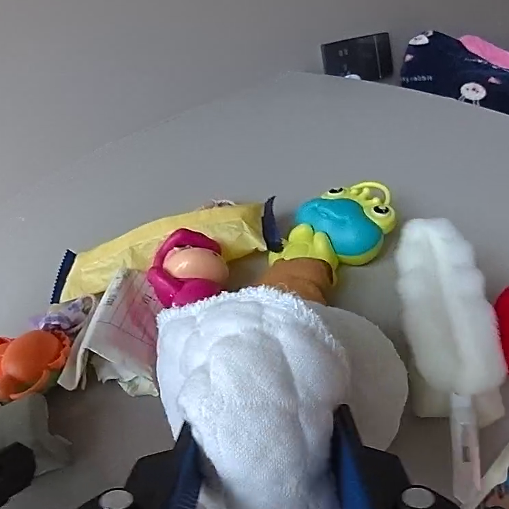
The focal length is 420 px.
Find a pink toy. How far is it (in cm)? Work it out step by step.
Location: (190, 272)
Edges: (147, 278), (222, 254)
Size in pixels = sqrt((222 - 147)^2 + (278 - 254)^2) = 79 px
Physical size ≈ 3.8 cm
Distance from the camera = focal length * physical size / size in pixels = 420 * 3.8 / 79 = 20.2 cm
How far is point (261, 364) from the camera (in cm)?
10.6
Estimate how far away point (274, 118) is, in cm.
42.4
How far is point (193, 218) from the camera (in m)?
0.238
